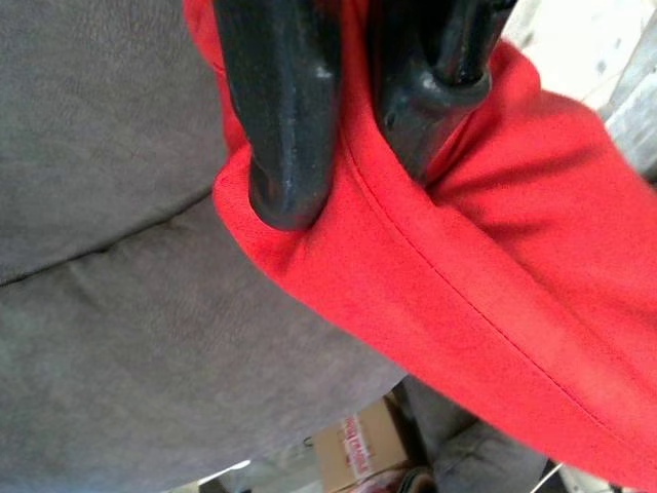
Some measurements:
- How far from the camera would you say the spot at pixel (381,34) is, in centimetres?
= 6.1
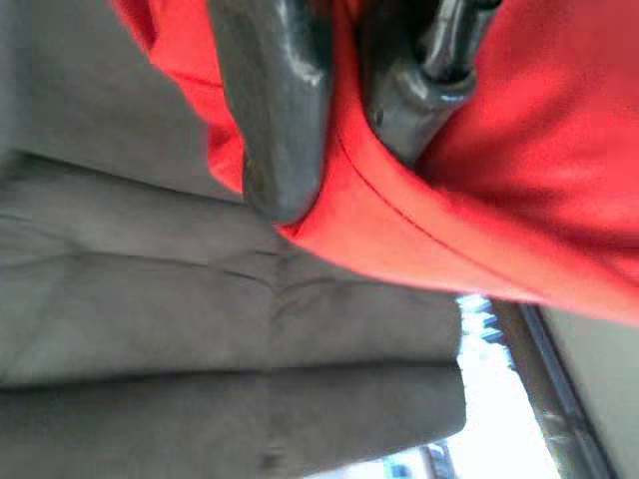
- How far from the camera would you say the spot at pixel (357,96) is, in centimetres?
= 6.1
